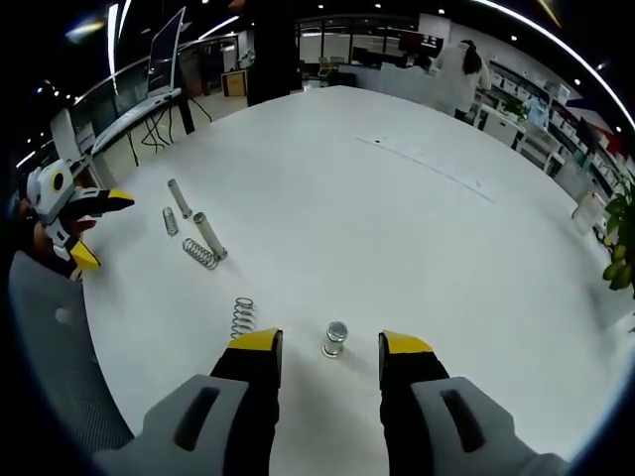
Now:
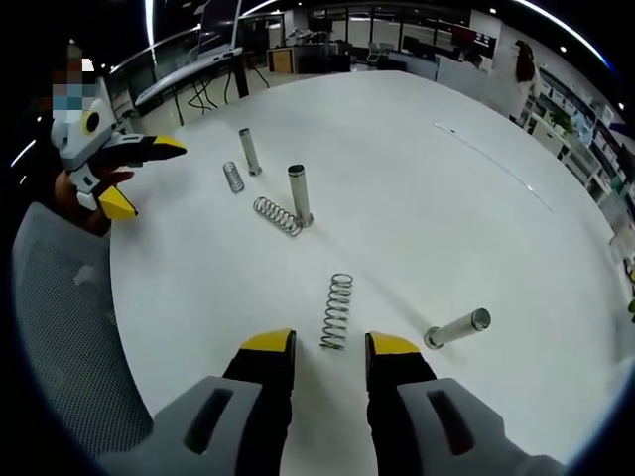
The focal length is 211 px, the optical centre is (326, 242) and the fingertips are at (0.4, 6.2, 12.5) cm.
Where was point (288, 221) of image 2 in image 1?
[207, 257]
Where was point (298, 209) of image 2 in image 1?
[211, 247]
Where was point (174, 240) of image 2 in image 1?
[130, 280]
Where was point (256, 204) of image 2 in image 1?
[184, 245]
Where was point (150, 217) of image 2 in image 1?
[111, 262]
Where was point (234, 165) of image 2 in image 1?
[171, 210]
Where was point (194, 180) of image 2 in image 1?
[143, 225]
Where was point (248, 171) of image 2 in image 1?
[182, 214]
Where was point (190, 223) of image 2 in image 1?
[140, 265]
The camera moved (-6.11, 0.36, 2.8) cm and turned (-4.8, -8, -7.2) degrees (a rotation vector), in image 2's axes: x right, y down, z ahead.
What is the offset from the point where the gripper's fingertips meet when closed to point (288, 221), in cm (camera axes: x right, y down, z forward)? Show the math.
In image 1: (207, 257)
Lens distortion: too large to triangulate
Estimated depth ≈ 17.9 cm
Right of the camera = (x − centre x) × depth / focal length = (288 − 326) × 17.9 / 211 = -3.2 cm
Down from the camera = (y − centre y) × depth / focal length = (221 − 242) × 17.9 / 211 = -1.8 cm
From the fingertips = (right, down, depth) − fingertips = (-3.2, -1.8, 17.9) − (0.4, 6.2, 12.5) = (-3.6, -8.0, 5.4) cm
Between the fingers? no
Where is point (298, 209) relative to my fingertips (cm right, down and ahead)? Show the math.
In image 1: (211, 247)
Lens distortion: too large to triangulate
Estimated depth ≈ 16.8 cm
Right of the camera = (x − centre x) × depth / focal length = (298 − 326) × 16.8 / 211 = -2.2 cm
Down from the camera = (y − centre y) × depth / focal length = (209 − 242) × 16.8 / 211 = -2.6 cm
From the fingertips = (right, down, depth) − fingertips = (-2.2, -2.6, 16.8) − (0.4, 6.2, 12.5) = (-2.6, -8.8, 4.3) cm
Between the fingers? no
